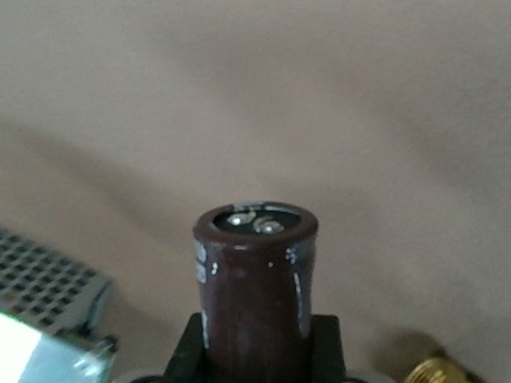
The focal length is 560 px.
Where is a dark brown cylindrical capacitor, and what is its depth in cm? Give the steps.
Location: (256, 248)
Opposite edges: (205, 338), (309, 338)
Apparent size = 309 - 205 = 104 px
Actual size ≈ 2.5 cm
Distance = focal length * actual size / apparent size = 560 * 2.5 / 104 = 13.5 cm
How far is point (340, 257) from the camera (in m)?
0.203
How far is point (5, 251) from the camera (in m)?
0.207
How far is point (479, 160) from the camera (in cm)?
18.5
